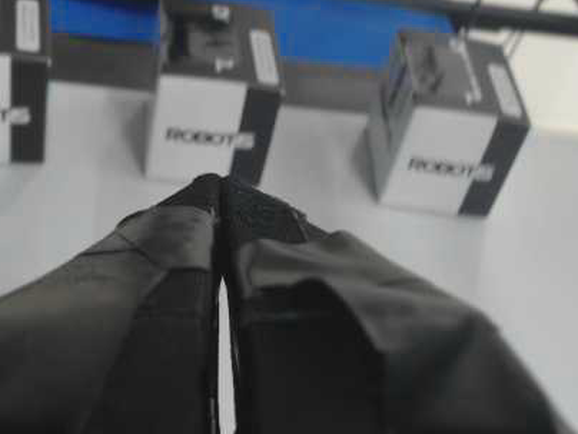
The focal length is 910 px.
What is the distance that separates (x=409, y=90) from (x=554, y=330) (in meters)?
0.109

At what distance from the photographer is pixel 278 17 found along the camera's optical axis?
0.820 meters

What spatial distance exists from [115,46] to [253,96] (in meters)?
0.295

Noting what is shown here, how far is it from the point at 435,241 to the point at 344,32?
0.476m

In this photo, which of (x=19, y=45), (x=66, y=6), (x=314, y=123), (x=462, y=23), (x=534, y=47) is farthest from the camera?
(x=534, y=47)

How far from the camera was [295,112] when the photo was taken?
1.418ft

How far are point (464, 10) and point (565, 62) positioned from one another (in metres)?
1.290

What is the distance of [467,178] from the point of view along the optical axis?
38.5 cm

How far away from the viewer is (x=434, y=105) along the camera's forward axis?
36.1cm

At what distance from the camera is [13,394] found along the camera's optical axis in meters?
0.066

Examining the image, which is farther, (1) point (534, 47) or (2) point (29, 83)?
(1) point (534, 47)

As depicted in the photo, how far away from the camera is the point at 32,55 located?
1.086ft

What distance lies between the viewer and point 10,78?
33.4 cm

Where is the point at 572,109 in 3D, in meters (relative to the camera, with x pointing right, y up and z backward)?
(0.672, 0.255, -2.184)

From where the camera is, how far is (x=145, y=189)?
371 mm

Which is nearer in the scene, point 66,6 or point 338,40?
point 66,6

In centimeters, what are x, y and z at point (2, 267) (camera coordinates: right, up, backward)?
(-10.3, -1.8, -32.4)

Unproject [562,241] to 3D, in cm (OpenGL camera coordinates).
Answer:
(11.8, -1.0, -40.1)

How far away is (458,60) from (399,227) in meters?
0.076

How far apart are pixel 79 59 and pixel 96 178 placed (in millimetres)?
253

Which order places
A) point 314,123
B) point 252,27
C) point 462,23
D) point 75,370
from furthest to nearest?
point 462,23 → point 314,123 → point 252,27 → point 75,370

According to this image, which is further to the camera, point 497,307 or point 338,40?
point 338,40

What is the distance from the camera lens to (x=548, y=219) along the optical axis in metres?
0.410
